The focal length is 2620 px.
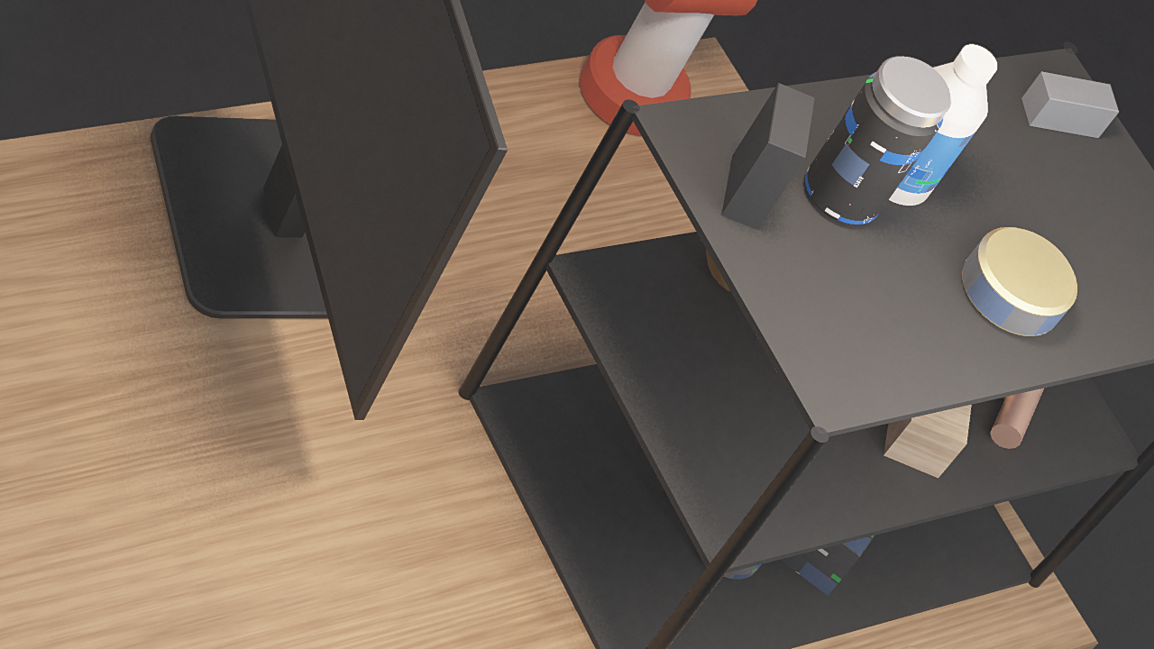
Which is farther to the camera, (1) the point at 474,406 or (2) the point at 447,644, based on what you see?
(1) the point at 474,406

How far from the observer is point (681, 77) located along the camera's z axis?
101.43 inches

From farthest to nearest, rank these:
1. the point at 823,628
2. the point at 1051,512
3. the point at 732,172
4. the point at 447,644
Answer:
the point at 1051,512
the point at 823,628
the point at 447,644
the point at 732,172

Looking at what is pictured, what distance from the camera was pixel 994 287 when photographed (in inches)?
77.95

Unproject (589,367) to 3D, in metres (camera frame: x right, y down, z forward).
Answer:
(0.011, 0.038, 2.341)

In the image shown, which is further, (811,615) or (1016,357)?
(811,615)

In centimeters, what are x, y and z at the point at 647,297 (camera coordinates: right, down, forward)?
(5.8, -2.2, 215.2)

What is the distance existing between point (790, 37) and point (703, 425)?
1.789 meters

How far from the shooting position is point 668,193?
2.522 meters

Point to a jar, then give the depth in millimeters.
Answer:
(878, 140), 1935 millimeters

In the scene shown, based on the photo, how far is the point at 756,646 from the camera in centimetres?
222.0

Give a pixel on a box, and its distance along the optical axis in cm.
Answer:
(768, 156), 191.2 cm

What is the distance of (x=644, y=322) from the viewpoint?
213.4 cm

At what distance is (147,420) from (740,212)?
53.2cm

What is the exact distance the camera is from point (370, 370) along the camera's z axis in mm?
2069

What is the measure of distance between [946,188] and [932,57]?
1.850 m

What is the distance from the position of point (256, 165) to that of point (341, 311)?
0.266m

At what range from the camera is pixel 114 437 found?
2.117 meters

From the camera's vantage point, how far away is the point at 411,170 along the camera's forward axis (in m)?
1.993
